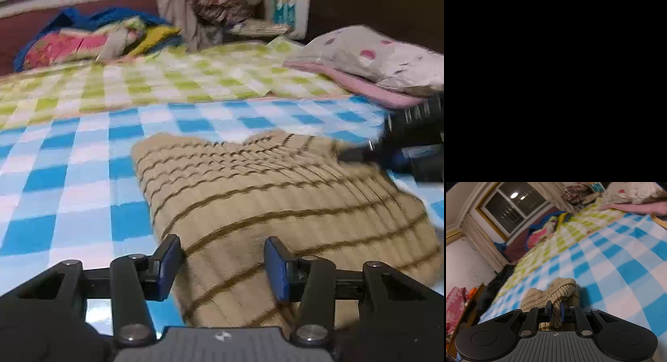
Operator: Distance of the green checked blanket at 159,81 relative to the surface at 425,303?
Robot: 77.6cm
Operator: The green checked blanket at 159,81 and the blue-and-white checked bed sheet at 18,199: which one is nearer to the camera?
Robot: the blue-and-white checked bed sheet
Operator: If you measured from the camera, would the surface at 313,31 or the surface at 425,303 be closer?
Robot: the surface at 425,303
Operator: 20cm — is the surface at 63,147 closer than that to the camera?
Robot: no
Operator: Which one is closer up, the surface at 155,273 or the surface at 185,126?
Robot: the surface at 155,273
